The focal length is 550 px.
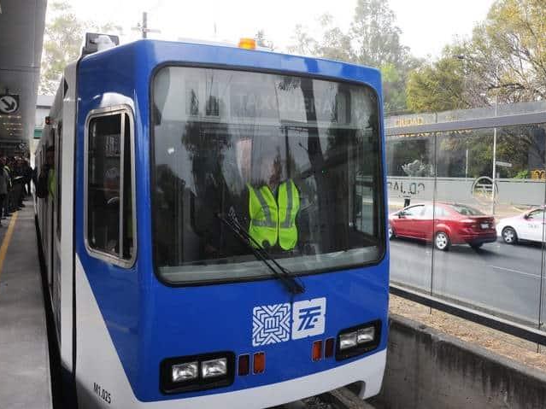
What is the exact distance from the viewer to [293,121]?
3.61 metres

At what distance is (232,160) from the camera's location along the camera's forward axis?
3.40 meters

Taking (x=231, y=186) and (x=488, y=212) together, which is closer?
(x=231, y=186)

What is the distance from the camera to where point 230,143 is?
3.39 meters

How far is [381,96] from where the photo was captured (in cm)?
406

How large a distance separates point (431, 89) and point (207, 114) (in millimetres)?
36577

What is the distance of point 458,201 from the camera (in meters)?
7.90

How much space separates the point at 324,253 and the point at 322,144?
29.0 inches

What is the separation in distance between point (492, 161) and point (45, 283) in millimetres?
6456

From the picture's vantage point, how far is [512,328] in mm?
6143

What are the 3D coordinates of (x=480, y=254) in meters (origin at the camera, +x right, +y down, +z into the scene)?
(2.94, 0.70, 7.69)

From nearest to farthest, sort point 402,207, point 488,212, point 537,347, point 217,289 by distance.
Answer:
point 217,289 → point 537,347 → point 488,212 → point 402,207

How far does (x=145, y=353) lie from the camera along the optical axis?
10.1 feet

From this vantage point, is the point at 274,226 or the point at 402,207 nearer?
the point at 274,226

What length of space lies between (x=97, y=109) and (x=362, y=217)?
6.33ft

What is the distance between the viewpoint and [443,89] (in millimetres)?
36669

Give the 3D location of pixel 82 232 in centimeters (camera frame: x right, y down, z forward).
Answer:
(-125, 19, 368)

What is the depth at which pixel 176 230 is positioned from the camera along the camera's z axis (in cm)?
321

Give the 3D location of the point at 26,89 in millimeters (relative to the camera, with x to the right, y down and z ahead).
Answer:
(-6555, -3076, 14975)

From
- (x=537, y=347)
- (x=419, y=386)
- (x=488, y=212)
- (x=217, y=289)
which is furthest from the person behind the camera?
(x=488, y=212)

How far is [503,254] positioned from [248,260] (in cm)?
500

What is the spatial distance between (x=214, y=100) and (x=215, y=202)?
616 millimetres
